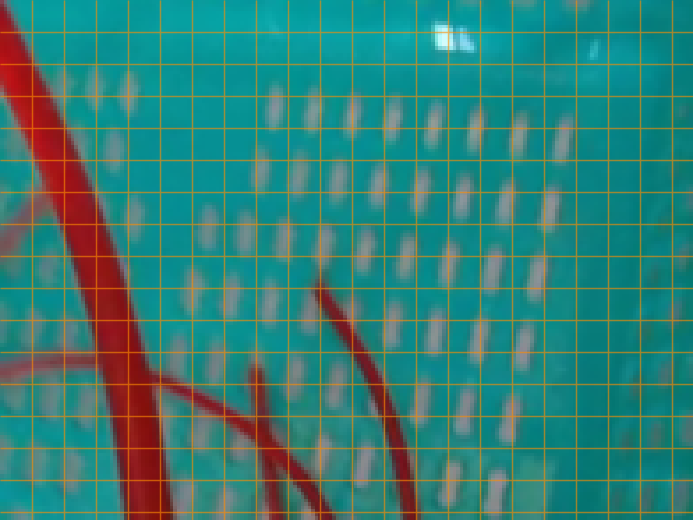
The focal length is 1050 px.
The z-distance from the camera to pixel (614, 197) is 0.225 m.
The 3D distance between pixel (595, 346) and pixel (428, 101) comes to 0.063 m.
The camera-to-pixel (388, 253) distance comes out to 0.228 m.
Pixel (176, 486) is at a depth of 0.220 m.
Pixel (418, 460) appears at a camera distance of 0.215 m.
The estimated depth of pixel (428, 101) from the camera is 0.236 m.
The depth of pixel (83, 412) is 0.226 m.
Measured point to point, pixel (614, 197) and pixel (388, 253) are 0.046 m apart.
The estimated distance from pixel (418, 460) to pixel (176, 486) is 0.051 m.
